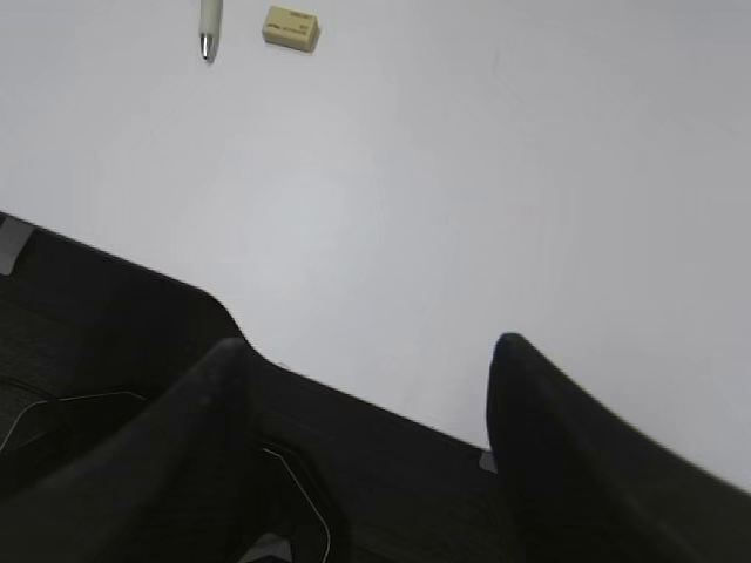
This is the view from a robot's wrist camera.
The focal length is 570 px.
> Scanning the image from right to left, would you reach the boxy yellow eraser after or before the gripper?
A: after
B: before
A
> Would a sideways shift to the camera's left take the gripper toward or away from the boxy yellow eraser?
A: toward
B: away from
A
